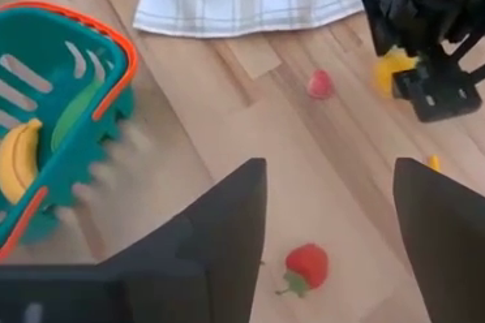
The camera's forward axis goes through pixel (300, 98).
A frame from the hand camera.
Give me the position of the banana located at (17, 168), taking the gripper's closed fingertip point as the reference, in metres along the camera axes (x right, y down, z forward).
(-0.285, 0.050, 0.304)

